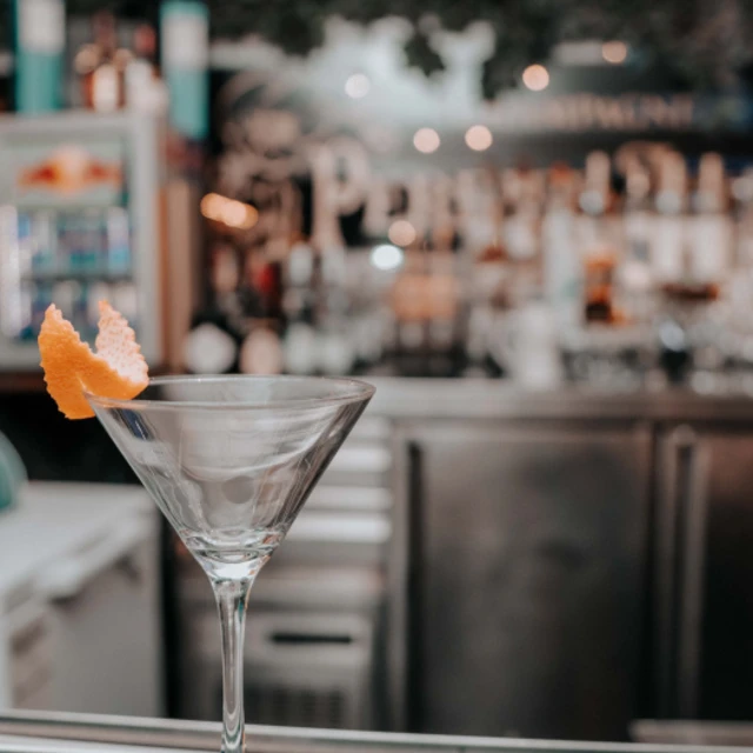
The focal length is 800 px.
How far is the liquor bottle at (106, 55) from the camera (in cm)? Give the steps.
Edge pixels: (110, 12), (95, 110)
Real size ≈ 32.4 cm
Size in the image = √((110 − 95)² + (110 − 12)²) = 99 px
Depth = focal length × real size / size in the image = 800 × 32.4 / 99 = 261.8 cm
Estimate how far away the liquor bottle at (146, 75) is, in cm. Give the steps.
Edge pixels: (146, 23), (146, 111)
Real size ≈ 28.6 cm
Size in the image = 111 − 23 = 88 px
Depth = focal length × real size / size in the image = 800 × 28.6 / 88 = 260.0 cm
